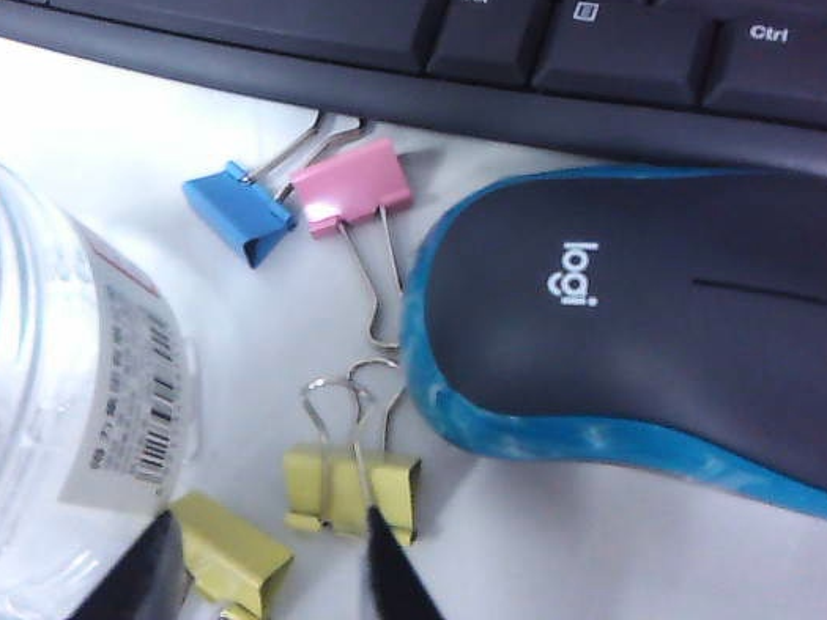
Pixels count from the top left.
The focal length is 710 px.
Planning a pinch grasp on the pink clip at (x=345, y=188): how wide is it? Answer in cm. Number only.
1.6
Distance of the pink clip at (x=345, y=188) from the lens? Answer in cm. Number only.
16.9
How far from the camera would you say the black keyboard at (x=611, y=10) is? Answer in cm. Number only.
15.2
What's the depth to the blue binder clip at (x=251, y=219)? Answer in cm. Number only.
17.1
